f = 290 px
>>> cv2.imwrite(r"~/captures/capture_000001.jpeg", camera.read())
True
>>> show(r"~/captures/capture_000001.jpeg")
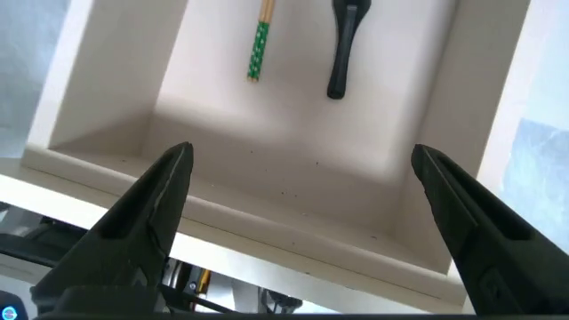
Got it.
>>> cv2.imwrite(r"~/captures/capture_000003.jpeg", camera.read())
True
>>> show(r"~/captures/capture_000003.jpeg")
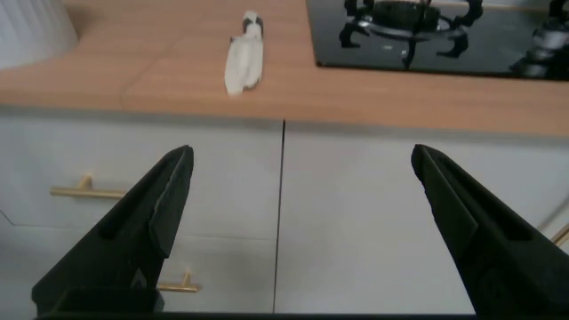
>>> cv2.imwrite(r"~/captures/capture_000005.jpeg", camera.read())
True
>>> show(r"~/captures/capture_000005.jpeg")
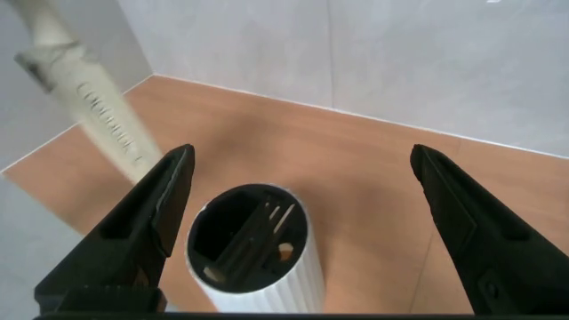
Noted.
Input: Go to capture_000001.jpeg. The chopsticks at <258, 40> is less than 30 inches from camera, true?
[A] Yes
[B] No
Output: A
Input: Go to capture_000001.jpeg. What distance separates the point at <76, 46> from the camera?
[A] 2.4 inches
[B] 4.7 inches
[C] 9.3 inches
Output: C
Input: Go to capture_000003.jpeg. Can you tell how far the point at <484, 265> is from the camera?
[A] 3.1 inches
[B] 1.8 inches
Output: A
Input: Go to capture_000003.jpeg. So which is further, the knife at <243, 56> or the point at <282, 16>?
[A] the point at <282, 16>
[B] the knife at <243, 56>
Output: A
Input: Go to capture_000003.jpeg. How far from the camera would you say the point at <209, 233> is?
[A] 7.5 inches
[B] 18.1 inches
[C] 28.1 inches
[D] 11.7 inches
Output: B
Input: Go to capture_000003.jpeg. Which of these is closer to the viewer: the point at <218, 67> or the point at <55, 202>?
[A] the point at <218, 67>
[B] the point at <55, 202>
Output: A
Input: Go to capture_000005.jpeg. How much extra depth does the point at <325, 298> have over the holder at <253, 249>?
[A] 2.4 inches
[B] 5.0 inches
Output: B
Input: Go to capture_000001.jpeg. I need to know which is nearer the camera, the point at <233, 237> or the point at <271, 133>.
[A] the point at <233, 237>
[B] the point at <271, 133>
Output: A
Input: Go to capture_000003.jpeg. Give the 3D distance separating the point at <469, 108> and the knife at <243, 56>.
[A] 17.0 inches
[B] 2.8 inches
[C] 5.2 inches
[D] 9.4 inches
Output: D
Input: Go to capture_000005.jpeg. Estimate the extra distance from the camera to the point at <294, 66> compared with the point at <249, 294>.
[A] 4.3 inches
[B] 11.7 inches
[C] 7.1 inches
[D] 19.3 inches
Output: D
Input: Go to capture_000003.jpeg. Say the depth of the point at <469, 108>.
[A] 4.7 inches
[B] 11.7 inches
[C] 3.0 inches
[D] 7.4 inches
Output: B
